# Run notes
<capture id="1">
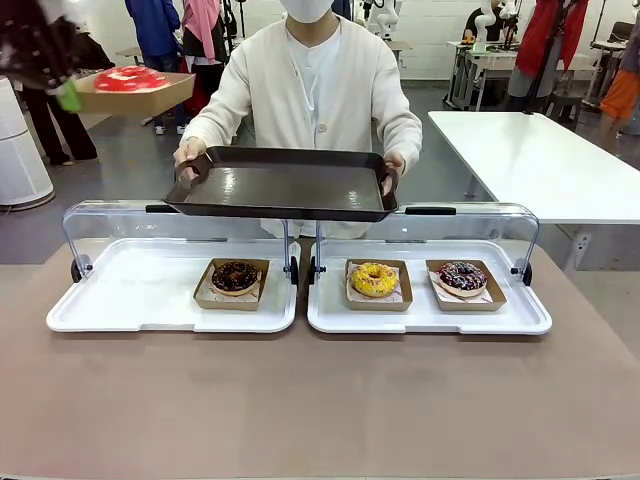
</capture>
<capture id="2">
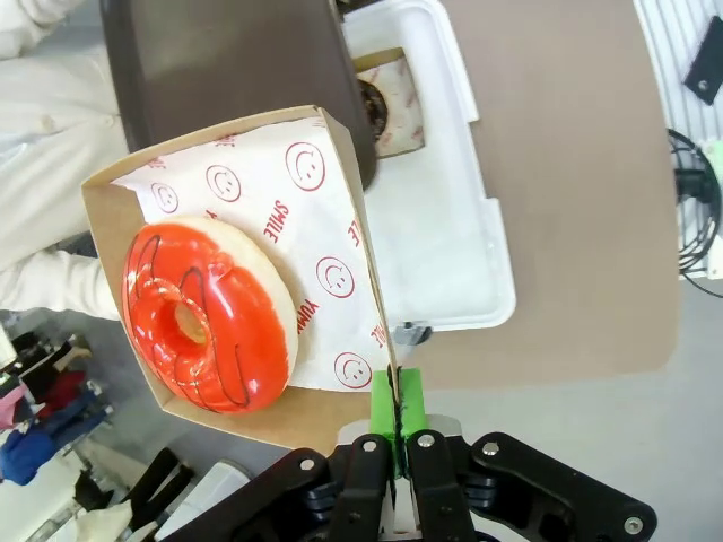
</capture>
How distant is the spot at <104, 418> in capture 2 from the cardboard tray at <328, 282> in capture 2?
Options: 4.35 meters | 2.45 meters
4.35 meters

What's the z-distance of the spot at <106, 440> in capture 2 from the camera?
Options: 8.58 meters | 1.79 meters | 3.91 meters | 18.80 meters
3.91 meters

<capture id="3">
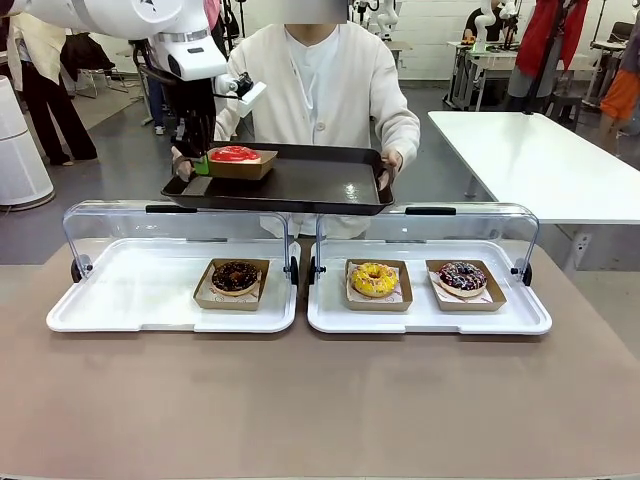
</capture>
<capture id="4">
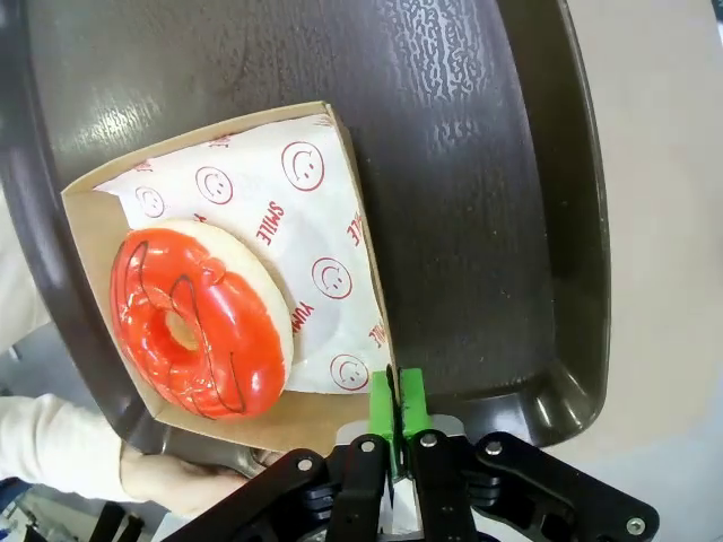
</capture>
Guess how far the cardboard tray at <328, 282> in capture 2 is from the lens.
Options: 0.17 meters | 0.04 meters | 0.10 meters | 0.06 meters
0.17 meters

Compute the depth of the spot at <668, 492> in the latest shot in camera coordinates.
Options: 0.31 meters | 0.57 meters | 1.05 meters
0.57 meters

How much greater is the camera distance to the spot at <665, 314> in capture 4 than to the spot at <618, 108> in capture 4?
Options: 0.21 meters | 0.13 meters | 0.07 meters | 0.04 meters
0.07 meters

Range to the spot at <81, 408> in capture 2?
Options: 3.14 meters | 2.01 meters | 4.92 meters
3.14 meters

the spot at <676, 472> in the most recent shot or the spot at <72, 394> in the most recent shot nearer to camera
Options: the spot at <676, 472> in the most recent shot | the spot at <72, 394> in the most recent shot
the spot at <676, 472> in the most recent shot

